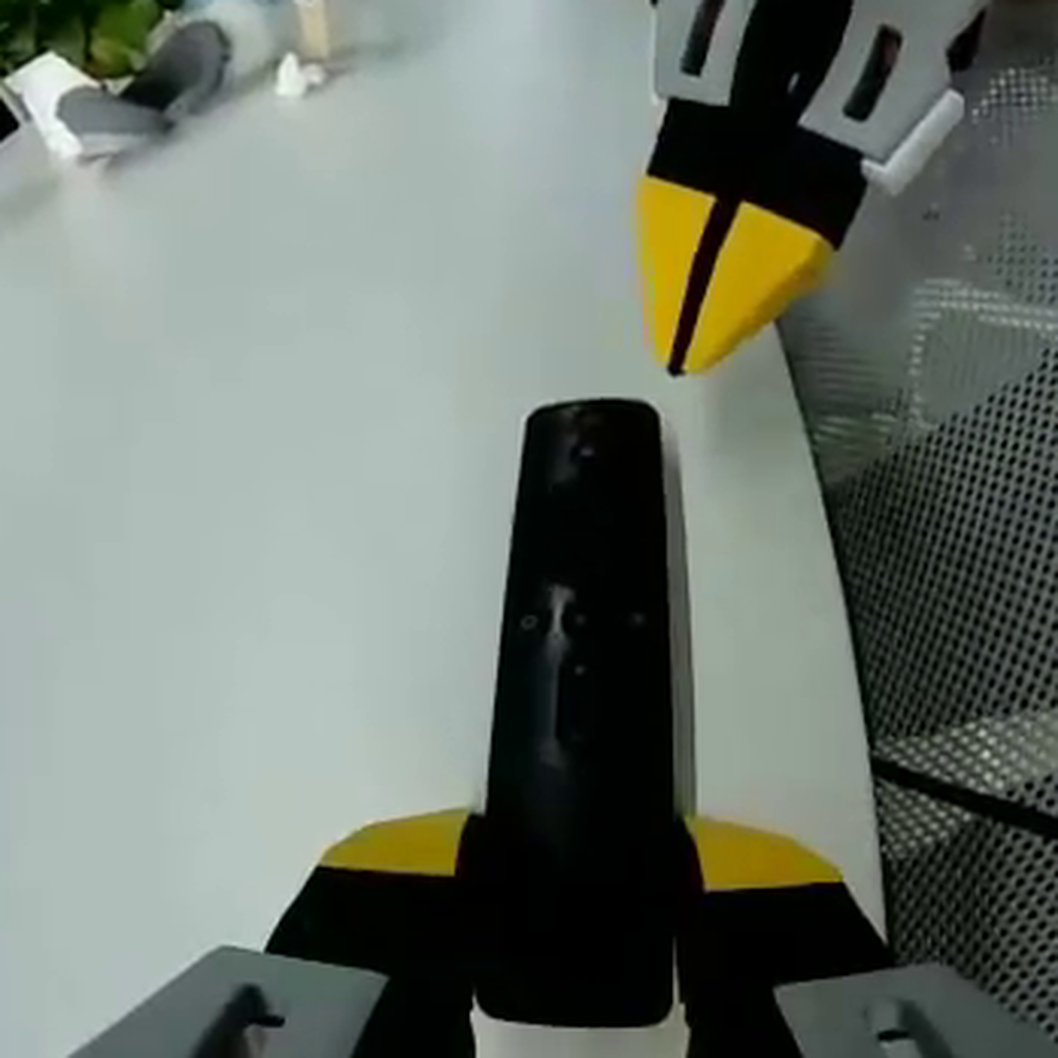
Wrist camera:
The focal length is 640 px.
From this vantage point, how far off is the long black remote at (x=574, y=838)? About 10 cm
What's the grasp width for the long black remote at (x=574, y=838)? About 3 cm
